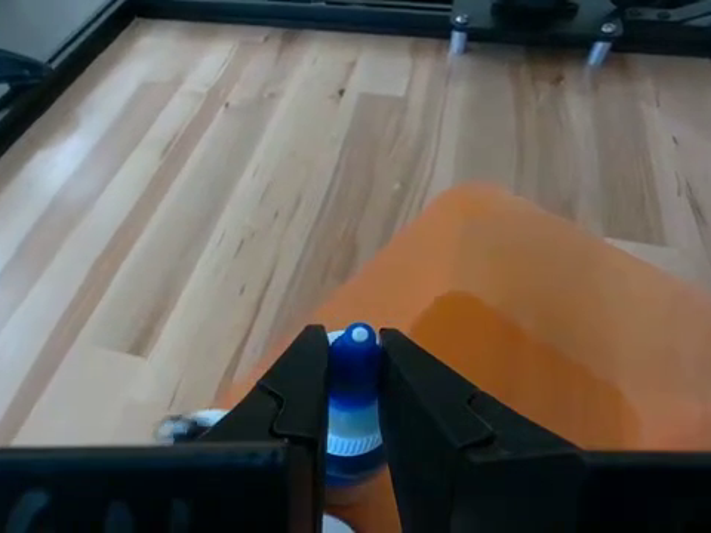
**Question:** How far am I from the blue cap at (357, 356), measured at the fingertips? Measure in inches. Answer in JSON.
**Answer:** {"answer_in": 0.4}

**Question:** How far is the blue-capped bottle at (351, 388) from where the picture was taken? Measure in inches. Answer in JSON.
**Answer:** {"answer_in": 4.0}

